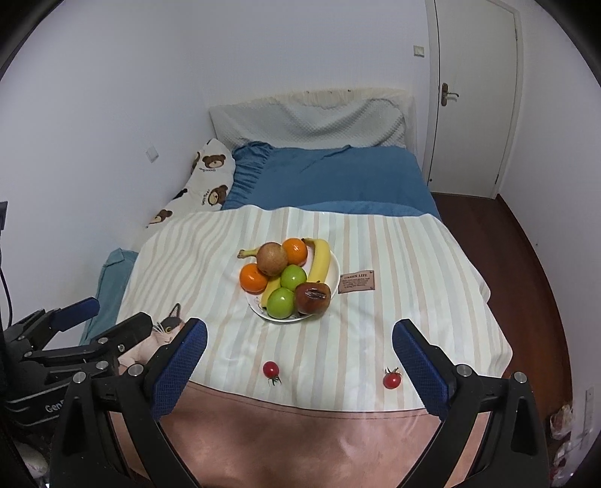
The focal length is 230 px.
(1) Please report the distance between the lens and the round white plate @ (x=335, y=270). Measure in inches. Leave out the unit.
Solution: 17.6
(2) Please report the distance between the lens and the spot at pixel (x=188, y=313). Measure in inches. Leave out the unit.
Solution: 16.4
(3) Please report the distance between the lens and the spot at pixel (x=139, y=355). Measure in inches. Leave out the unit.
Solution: 14.2
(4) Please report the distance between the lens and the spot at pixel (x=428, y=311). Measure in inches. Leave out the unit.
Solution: 13.3
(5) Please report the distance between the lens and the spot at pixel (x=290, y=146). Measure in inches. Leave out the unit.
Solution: 61.0
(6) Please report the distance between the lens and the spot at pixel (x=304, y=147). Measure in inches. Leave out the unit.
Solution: 60.7
